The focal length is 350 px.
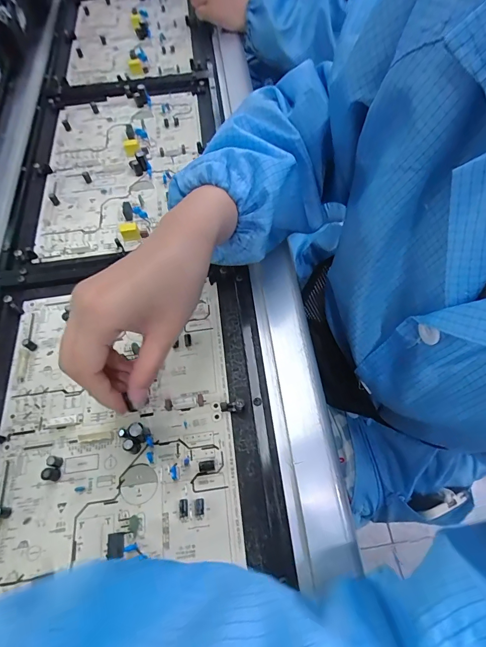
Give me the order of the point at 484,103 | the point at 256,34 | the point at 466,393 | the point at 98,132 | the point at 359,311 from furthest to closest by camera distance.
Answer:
the point at 256,34
the point at 98,132
the point at 359,311
the point at 466,393
the point at 484,103

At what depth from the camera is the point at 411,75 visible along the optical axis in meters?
0.206

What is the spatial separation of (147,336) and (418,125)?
209 millimetres

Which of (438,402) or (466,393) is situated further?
(438,402)

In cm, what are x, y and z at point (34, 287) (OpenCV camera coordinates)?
(-21.8, -3.5, 38.0)

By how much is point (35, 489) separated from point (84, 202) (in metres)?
0.321

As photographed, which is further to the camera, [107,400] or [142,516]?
[142,516]

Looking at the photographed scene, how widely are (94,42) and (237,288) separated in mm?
576

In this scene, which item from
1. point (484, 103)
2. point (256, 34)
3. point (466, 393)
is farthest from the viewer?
point (256, 34)

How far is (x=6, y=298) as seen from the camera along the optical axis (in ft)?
1.186

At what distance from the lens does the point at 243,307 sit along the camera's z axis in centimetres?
35.3

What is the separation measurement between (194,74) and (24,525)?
611 mm

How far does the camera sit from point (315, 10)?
543 millimetres

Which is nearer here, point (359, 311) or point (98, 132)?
point (359, 311)

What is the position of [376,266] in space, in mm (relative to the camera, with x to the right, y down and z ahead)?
(106, -43, 274)

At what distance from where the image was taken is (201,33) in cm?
61.7

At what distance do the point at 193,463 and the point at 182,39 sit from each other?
0.686 m

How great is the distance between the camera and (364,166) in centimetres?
27.8

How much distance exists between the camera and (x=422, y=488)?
43.5 cm

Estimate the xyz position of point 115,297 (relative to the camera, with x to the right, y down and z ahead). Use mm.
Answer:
(-74, -14, 209)

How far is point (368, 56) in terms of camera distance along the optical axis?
237 mm

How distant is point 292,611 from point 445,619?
63 mm

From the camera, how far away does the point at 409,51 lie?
205 mm
